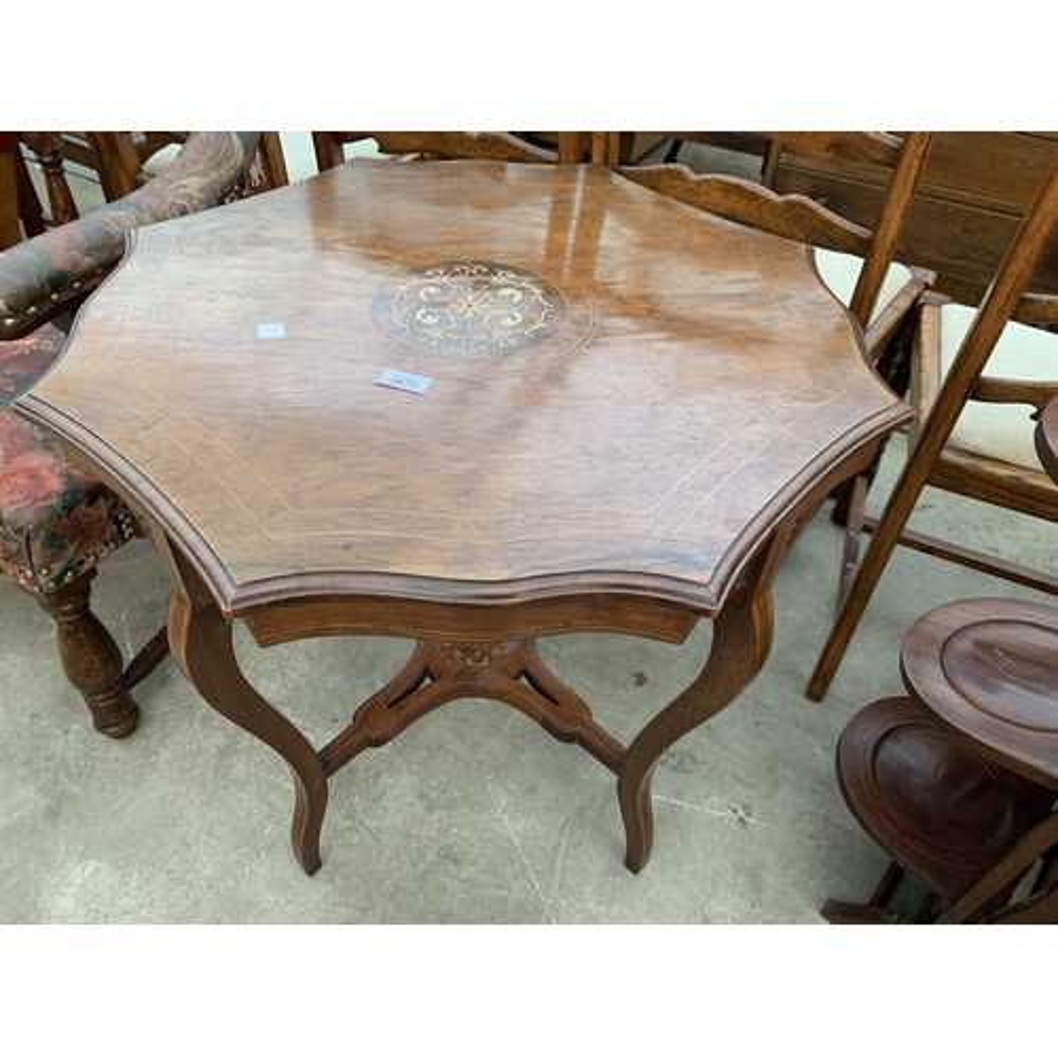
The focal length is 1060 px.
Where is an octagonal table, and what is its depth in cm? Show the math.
Location: (468, 434)
Endpoints: (17, 403), (874, 447)
Size in pixels = √((874 - 17)² + (447 - 403)²) = 858 px
Actual size ≈ 82.0 cm
Depth = focal length · actual size / size in pixels = 1060 · 82.0 / 858 = 101.3 cm
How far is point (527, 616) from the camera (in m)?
0.884
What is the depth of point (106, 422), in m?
0.949
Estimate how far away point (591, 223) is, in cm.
129.6
